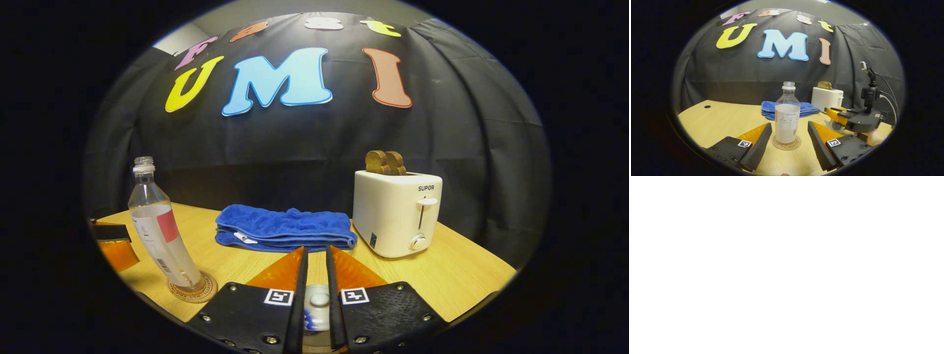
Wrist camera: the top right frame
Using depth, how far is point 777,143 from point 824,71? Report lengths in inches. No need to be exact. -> 27 inches.
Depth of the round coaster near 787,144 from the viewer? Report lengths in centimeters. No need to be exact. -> 18 centimeters.
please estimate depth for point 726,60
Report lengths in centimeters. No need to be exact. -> 45 centimeters.
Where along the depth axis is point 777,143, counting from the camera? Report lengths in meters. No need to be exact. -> 0.19 meters.
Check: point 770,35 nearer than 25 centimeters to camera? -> No.
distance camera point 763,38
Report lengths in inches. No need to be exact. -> 19 inches.
